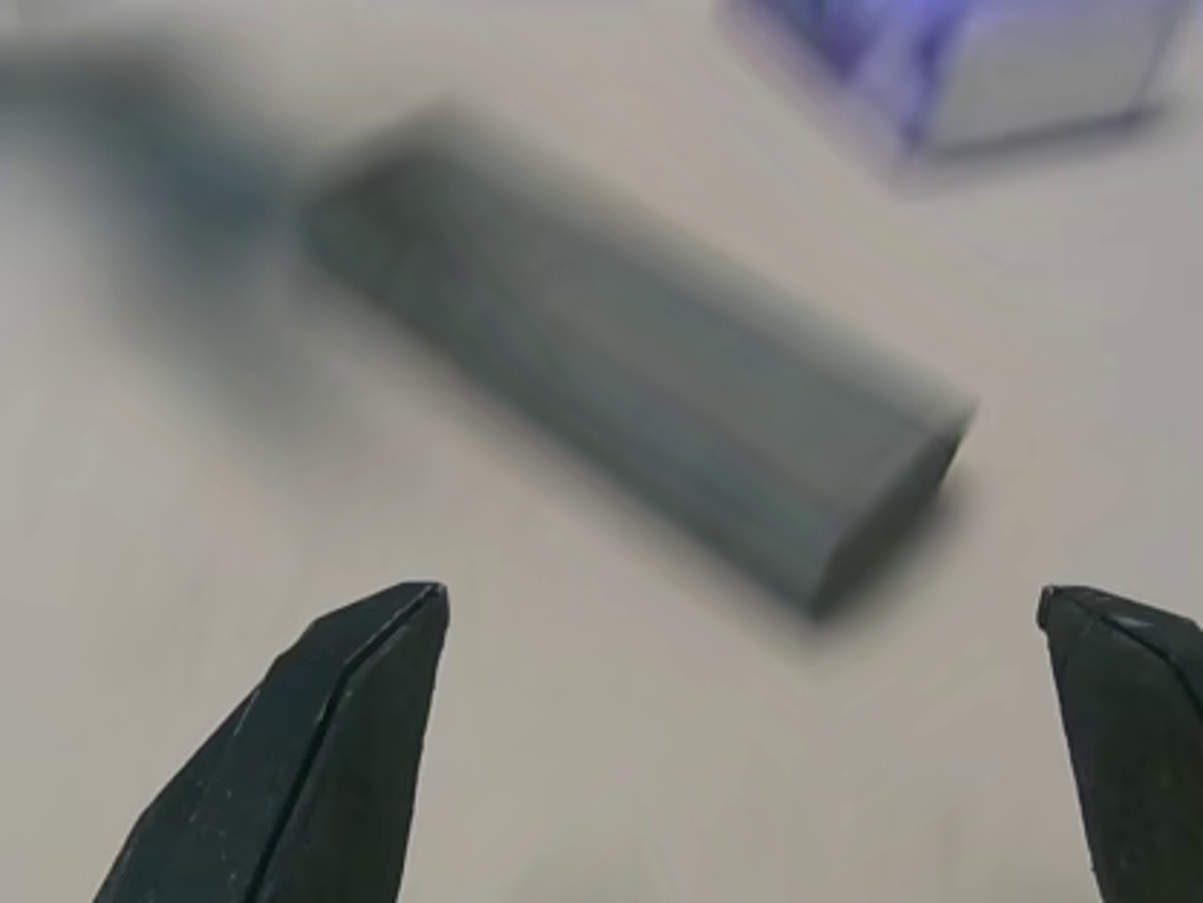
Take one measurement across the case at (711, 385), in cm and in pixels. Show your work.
True size ≈ 15.2 cm
Endpoints: (366, 144), (907, 523)
Size in pixels = sqrt((907 - 366)^2 + (523 - 144)^2) = 661 px
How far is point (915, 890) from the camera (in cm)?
18.9
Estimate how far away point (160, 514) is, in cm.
22.0
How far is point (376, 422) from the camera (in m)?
0.244
